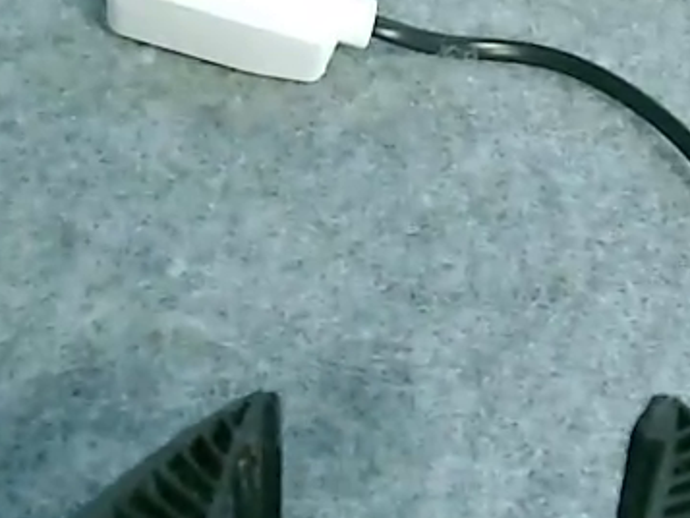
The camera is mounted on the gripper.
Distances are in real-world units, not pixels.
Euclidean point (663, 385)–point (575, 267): 3.1 cm
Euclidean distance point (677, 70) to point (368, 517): 14.1 cm
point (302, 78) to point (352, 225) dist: 3.8 cm
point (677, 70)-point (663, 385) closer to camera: point (663, 385)
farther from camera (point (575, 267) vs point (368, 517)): point (575, 267)
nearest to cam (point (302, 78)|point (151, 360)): point (151, 360)
